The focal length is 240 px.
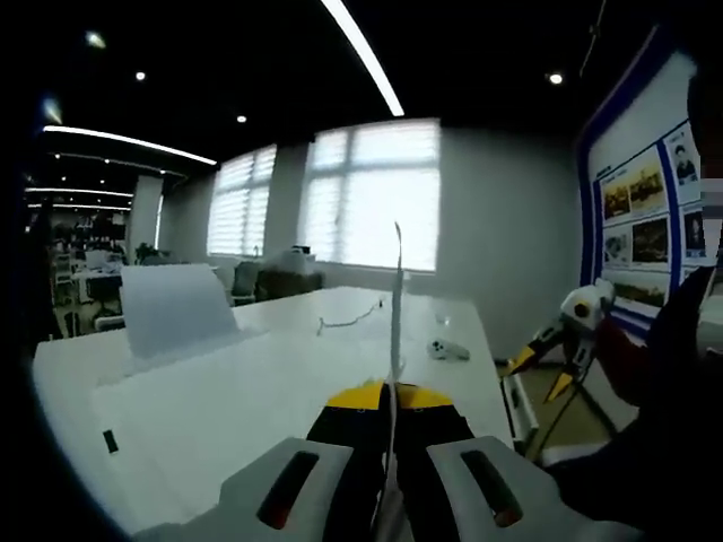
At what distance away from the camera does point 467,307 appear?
1511mm

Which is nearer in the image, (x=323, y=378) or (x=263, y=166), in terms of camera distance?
(x=323, y=378)

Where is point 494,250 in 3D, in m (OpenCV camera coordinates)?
(1.144, -0.239, 2.271)

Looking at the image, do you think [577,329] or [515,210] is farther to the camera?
[515,210]

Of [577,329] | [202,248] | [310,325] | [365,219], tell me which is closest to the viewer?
[577,329]

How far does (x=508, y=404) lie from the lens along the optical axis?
1.774ft

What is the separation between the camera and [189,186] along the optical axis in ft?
12.529

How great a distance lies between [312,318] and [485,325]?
76.34 inches

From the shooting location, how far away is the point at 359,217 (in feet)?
8.854

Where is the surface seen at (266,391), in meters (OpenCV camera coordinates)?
(-0.126, 0.127, 0.212)

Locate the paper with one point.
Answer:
(397, 305)

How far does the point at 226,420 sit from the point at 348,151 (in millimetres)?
3067

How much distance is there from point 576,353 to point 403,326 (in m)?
0.822

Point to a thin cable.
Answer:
(345,324)

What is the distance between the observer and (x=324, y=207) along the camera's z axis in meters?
2.818

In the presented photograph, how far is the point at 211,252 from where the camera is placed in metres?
3.538

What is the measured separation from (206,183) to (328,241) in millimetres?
3348

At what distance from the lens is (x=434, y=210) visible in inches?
96.58

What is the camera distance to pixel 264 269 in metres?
2.553
